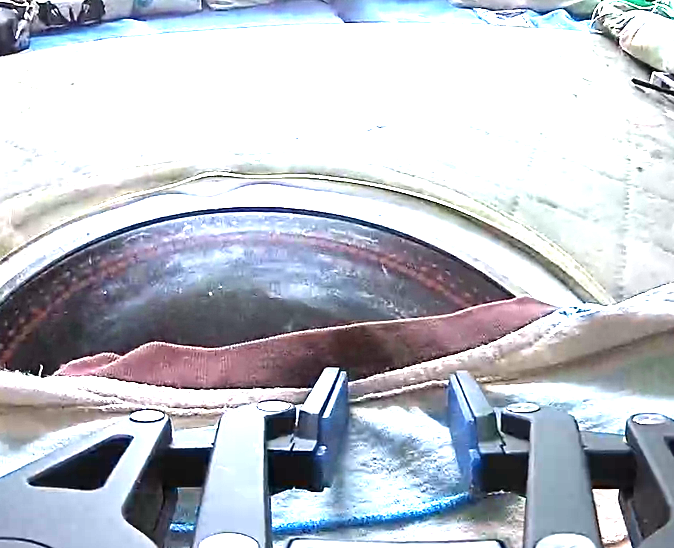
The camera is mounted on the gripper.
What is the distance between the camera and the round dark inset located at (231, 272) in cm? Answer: 21.8cm
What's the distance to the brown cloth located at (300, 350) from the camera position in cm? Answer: 18.1cm
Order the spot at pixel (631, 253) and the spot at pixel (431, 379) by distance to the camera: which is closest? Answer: the spot at pixel (431, 379)
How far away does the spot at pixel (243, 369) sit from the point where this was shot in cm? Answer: 17.4cm
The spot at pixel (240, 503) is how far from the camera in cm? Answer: 7.5cm
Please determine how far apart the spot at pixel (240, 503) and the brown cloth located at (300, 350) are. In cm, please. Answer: 10.6cm
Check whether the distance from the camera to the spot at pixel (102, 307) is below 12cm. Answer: no
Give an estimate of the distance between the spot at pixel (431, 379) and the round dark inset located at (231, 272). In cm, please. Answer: 9.0cm
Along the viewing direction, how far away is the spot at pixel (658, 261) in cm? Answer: 23.9cm
